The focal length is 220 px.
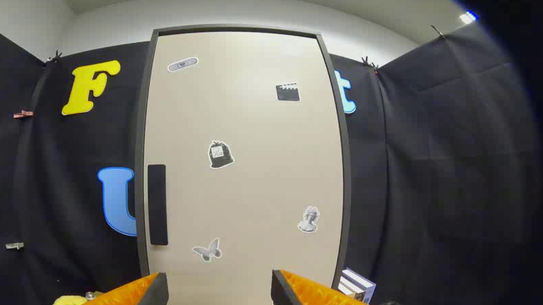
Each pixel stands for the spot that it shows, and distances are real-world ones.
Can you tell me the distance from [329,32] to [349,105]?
2.083ft

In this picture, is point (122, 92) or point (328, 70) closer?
point (328, 70)

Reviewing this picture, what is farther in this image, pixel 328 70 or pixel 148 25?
pixel 148 25

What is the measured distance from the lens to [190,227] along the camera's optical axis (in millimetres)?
323

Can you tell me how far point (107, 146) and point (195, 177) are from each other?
617 mm

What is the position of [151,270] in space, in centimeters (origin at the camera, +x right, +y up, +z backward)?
(-19.7, -23.1, -28.9)

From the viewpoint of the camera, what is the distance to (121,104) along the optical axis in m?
0.73

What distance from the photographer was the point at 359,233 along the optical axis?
97.5 centimetres

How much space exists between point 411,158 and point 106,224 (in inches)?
53.01

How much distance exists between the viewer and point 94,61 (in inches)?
28.36

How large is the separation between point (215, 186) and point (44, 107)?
1.02 metres

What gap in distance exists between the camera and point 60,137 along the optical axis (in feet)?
2.05

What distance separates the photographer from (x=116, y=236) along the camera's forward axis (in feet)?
2.10

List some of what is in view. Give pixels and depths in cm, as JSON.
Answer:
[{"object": "tall cream shoe cabinet door", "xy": [243, 198], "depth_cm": 35.2}]

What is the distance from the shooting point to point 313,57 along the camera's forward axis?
1.411ft

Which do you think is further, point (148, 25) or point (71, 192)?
point (148, 25)

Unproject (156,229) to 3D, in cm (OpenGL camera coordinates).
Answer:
(-17.8, -13.7, -29.7)

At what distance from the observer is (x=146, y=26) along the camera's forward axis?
0.87m
